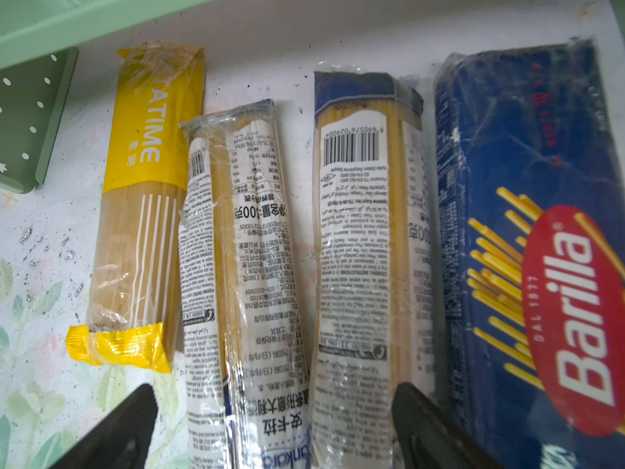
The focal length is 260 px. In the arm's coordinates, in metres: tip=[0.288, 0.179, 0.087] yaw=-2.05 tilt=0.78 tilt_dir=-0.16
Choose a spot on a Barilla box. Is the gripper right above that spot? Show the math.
Barilla box: at (551, 324)
Going straight down, the gripper lands at: (304, 369)
Error right in the picture ~ 0.108 m
Error up in the picture ~ 0.022 m
Picture right, in the arm's axes = (cos(yaw), sin(yaw)) = (cos(-2.05), sin(-2.05)) = (-0.461, -0.887)
Picture up, in the arm's axes = (-sin(yaw), cos(yaw)) = (0.887, -0.461)
Move = error right * picture right + error up * picture up = 0.108 * (-0.461, -0.887) + 0.022 * (0.887, -0.461) = (-0.030, -0.106) m
New position = tip + move = (0.288, 0.179) + (-0.030, -0.106) = (0.258, 0.073) m
Distance to move = sqrt((-0.030)**2 + (-0.106)**2) = 0.110 m
Lined up (within 0.02 m)? 0.110 >= 0.02, so no
